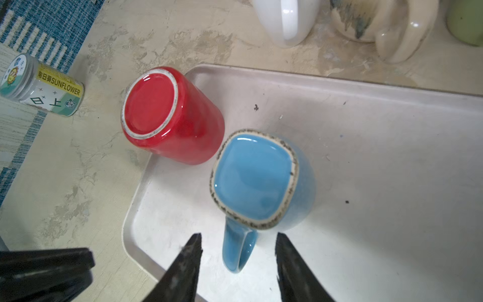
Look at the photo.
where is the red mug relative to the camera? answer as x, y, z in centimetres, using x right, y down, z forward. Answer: [-8.0, -3.6, 16.7]
